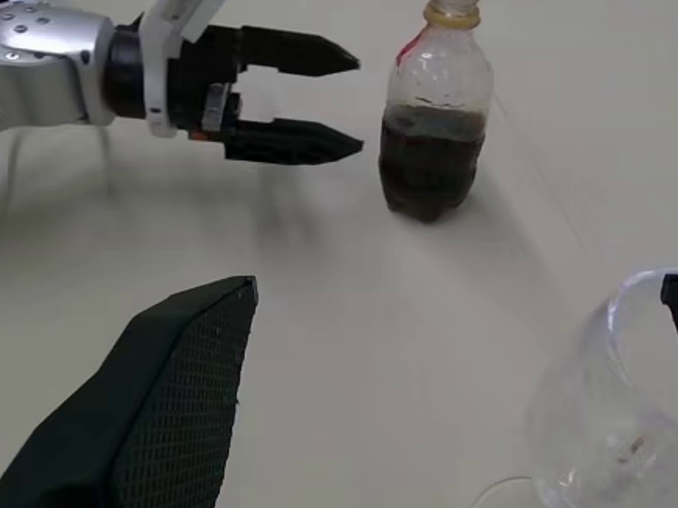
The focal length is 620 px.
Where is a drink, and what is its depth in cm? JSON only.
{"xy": [432, 145], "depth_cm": 38.2}
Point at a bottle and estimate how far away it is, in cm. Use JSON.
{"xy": [440, 95], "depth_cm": 36.2}
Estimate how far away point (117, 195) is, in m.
0.42
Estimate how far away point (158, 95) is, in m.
0.33
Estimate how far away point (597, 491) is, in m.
0.18
